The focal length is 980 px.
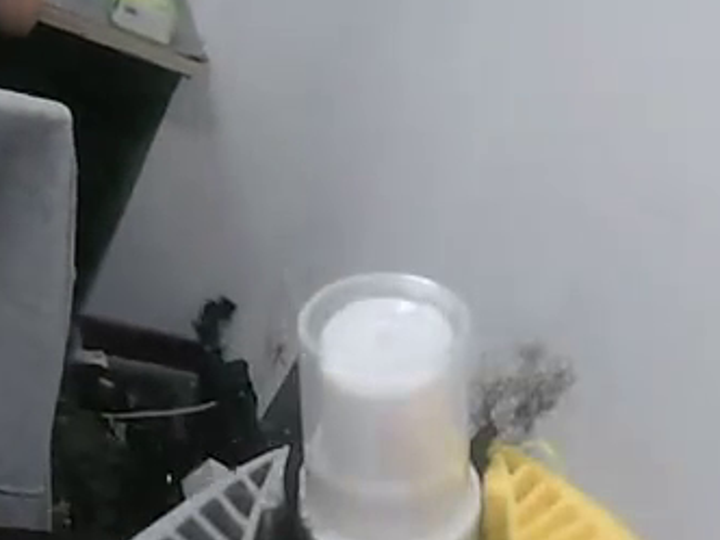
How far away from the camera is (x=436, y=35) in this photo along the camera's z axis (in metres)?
1.504

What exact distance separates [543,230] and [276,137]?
33.57 inches

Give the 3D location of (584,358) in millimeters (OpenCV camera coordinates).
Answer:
(250, 99, 1077)

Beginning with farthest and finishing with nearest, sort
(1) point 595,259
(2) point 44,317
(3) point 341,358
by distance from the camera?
(1) point 595,259 > (2) point 44,317 > (3) point 341,358

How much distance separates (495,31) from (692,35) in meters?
0.382

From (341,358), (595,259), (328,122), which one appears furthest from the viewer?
(328,122)

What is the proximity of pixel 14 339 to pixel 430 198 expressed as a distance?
809mm

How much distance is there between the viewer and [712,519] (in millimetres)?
882

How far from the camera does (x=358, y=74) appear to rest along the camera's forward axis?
1.697 m

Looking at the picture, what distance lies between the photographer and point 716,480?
2.908 feet

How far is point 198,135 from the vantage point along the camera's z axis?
6.886ft

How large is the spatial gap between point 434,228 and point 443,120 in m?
0.164

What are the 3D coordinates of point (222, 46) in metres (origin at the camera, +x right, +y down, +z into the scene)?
(-0.295, -0.480, 2.146)

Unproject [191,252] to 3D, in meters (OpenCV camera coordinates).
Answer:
(-0.355, -0.036, 2.103)

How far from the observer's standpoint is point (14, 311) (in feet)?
2.311

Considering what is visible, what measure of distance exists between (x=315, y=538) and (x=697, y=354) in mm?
879

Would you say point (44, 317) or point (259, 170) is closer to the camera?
point (44, 317)

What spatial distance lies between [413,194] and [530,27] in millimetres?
307

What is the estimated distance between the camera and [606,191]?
1.101 meters

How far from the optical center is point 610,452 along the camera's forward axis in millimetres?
1013

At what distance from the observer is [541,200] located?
1.202 meters

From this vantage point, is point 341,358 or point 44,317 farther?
point 44,317

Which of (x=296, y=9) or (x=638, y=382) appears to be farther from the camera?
(x=296, y=9)
